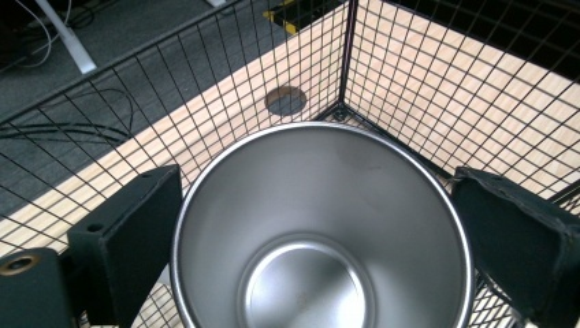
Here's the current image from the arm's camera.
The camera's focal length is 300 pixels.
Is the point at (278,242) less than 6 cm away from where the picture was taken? No
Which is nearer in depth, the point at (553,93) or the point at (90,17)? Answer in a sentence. The closer one is the point at (553,93).
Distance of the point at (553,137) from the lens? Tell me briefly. 30.6 cm from the camera.
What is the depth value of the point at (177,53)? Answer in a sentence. It's about 146.0 cm away.
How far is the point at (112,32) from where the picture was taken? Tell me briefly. About 159.1 cm.
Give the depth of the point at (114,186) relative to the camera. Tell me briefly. About 29.9 cm.
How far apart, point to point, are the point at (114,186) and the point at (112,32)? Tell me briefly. approx 168.0 cm
